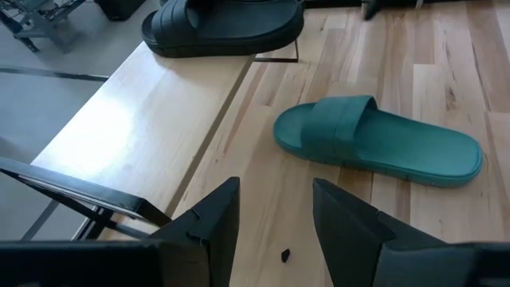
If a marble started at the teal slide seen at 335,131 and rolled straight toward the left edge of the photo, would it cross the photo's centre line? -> yes
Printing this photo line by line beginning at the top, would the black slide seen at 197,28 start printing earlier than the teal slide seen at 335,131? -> yes
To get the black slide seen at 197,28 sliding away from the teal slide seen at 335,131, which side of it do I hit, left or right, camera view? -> right
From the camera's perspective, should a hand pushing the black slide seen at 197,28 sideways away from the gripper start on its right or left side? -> right
